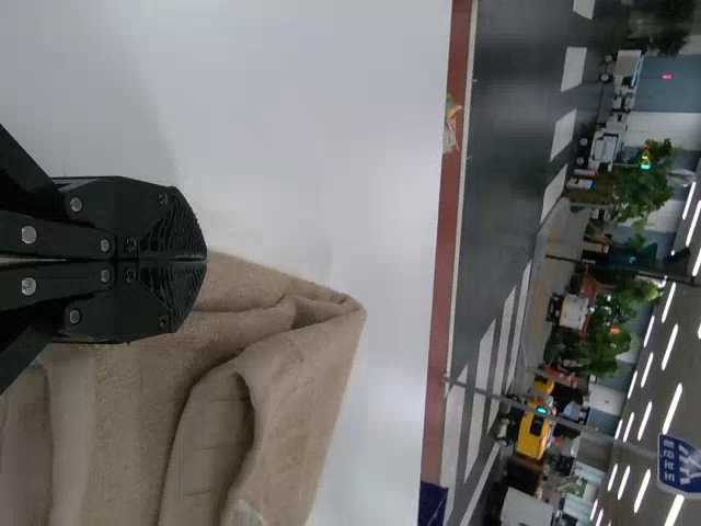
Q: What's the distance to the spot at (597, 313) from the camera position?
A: approximately 10.736 m
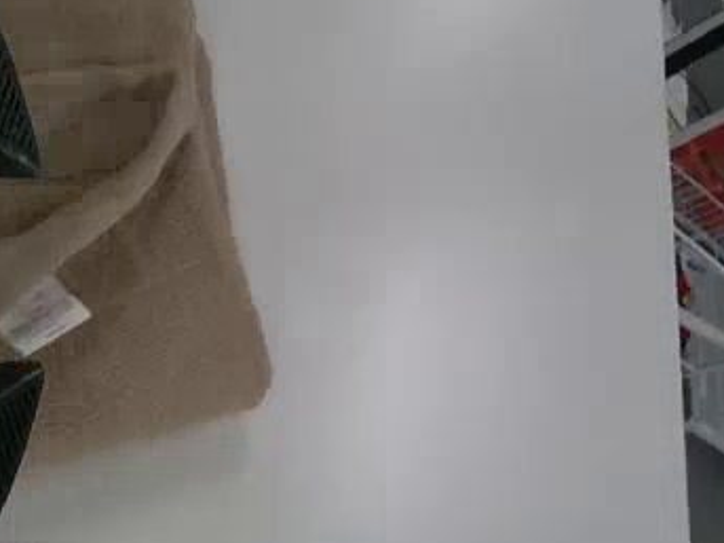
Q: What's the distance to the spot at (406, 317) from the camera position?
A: approximately 0.441 m
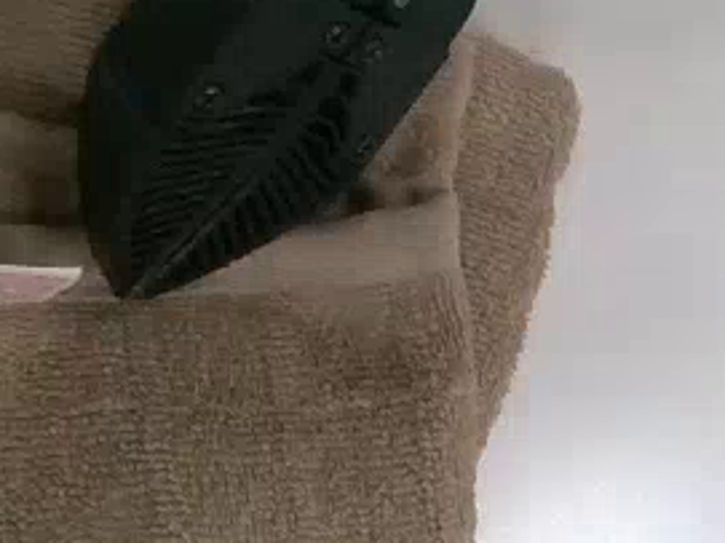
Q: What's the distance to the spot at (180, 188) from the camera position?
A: approximately 0.210 m
